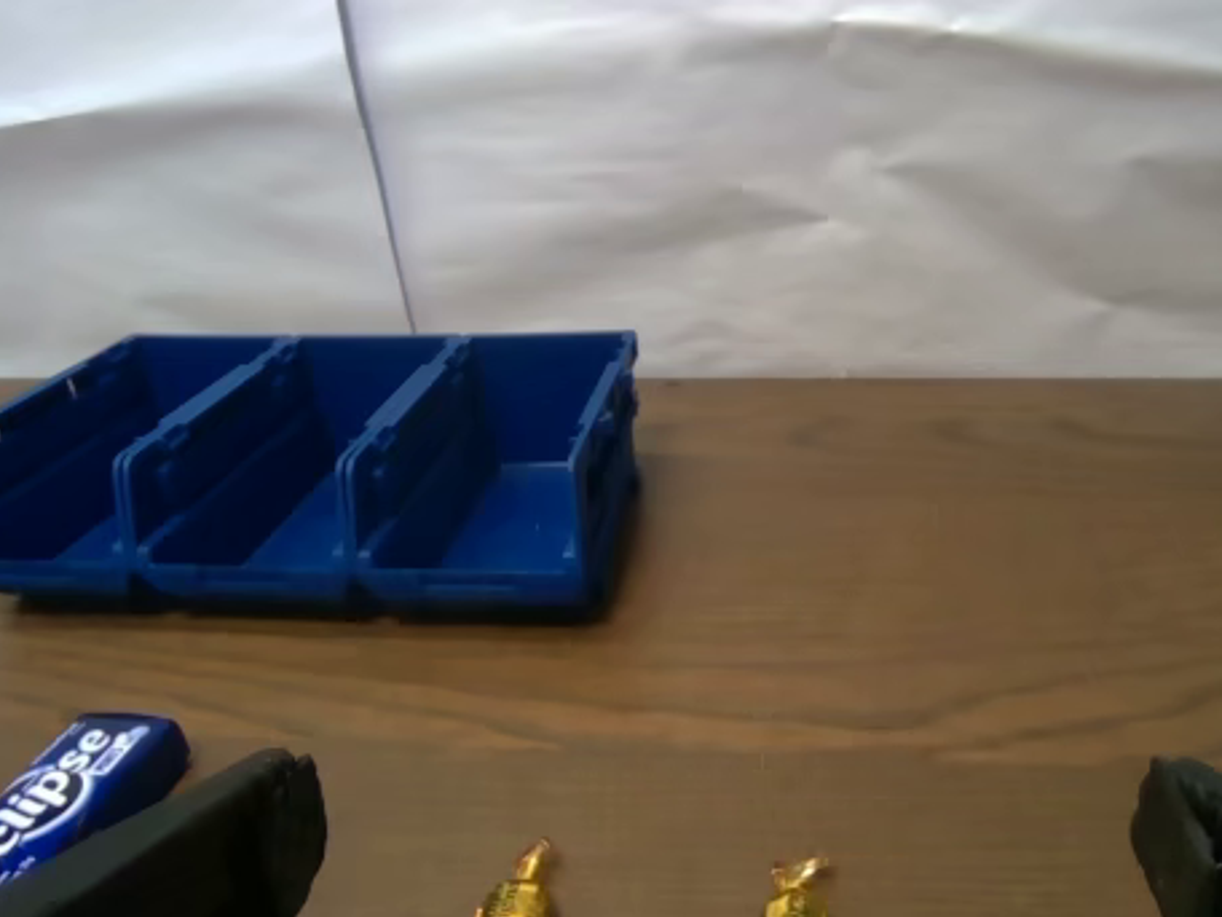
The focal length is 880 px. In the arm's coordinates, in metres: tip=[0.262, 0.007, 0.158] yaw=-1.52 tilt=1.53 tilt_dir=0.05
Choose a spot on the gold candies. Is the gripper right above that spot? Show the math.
Gold candies: pixel (521, 910)
Where the gripper would land: below the picture
Gap right in the picture ≈ -0.073 m
Gap up in the picture ≈ 0.090 m
Picture right, in the arm's axes = (cos(yaw), sin(yaw)) = (cos(-1.52), sin(-1.52)) = (0.051, -0.999)
Picture up, in the arm's axes = (-sin(yaw), cos(yaw)) = (0.999, 0.051)
Move = gap right * picture right + gap up * picture up = -0.073 * (0.051, -0.999) + 0.090 * (0.999, 0.051) = (0.086, 0.078) m
Goal = tip + move = (0.262, 0.007) + (0.086, 0.078) = (0.348, 0.085) m
Length of the move = sqrt(0.086^2 + 0.078^2) = 0.116 m
Lined up (within 0.02 m)? 0.116 >= 0.02, so no
